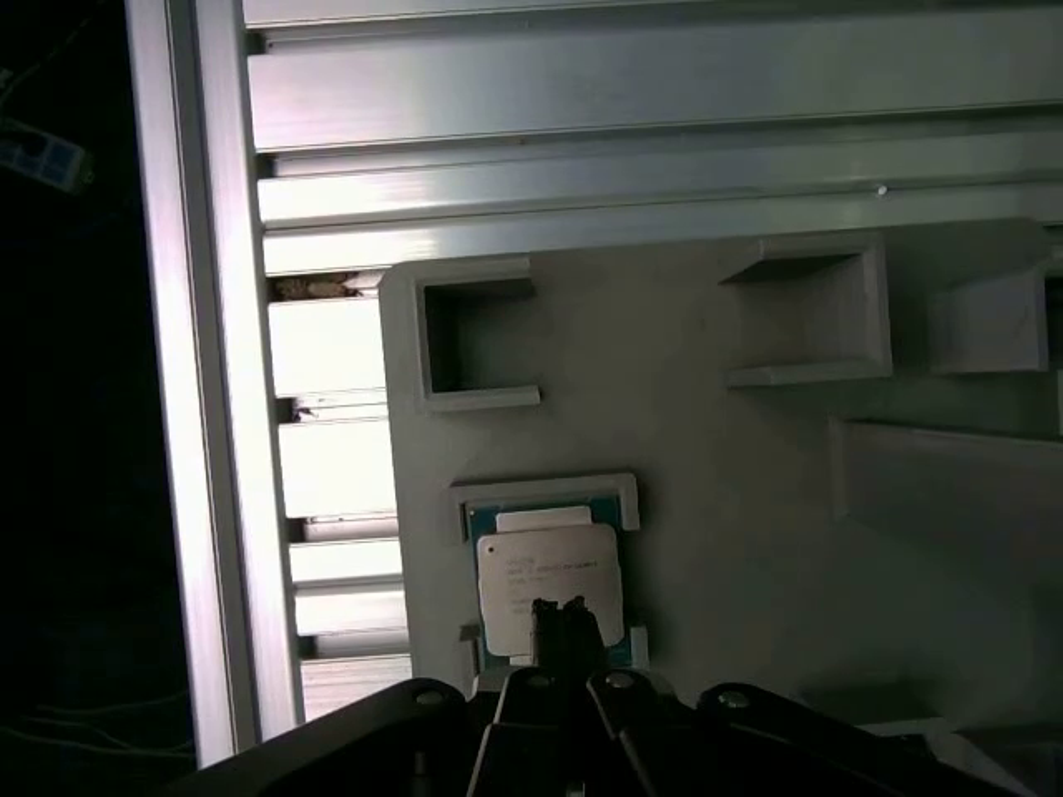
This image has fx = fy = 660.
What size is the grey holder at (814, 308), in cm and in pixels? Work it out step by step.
Real span ≈ 3.8 cm
Opposite edges: (799, 237), (809, 381)
Apparent span = √((809 − 799)² + (381 − 237)²) = 144 px
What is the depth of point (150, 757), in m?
1.07
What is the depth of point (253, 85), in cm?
21.1
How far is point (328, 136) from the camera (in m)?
0.21
